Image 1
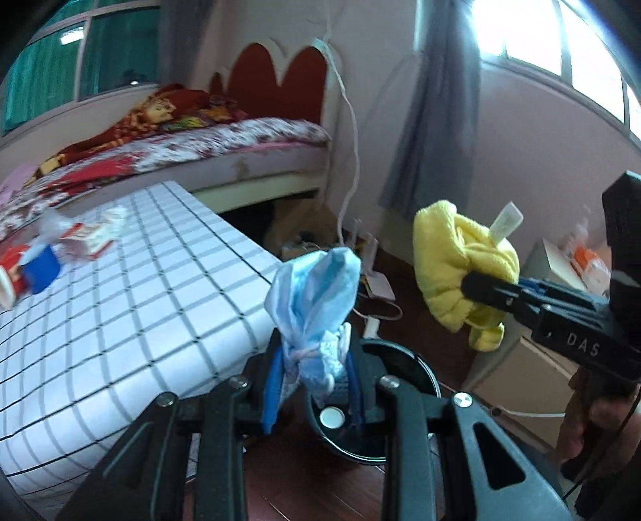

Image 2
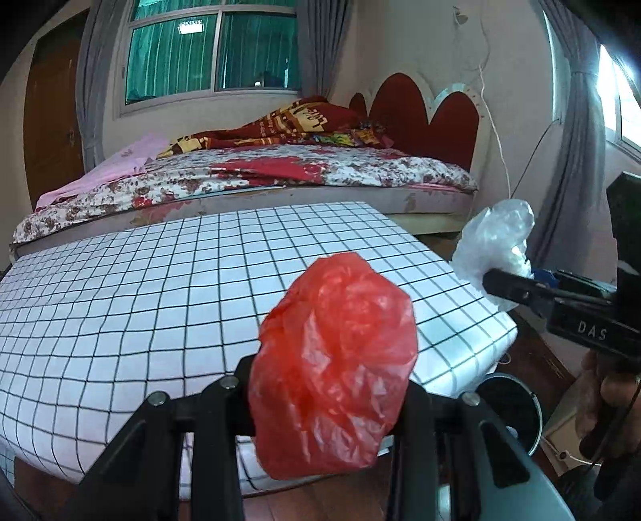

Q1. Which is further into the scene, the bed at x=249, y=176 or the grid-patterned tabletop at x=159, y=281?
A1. bed

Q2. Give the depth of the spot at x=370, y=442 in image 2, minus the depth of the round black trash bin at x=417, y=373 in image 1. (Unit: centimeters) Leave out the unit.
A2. -35.0

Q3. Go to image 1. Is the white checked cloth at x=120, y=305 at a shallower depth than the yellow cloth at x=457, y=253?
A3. no

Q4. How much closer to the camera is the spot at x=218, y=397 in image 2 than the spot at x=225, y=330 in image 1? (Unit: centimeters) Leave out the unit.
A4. 12.6

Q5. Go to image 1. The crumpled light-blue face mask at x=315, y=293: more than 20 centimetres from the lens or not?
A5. no

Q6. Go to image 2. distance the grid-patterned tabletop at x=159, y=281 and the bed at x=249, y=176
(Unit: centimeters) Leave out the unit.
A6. 39.4

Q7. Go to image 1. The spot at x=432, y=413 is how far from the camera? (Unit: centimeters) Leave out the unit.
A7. 6.5

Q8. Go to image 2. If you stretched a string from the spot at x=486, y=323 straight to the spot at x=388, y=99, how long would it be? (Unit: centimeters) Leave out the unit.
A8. 166.2

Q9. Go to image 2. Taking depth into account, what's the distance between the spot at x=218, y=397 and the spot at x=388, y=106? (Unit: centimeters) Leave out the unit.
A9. 182.1

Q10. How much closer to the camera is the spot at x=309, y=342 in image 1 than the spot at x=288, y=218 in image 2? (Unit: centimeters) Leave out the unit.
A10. 44.1

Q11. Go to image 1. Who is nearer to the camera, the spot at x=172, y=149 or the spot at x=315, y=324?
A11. spot at x=315, y=324

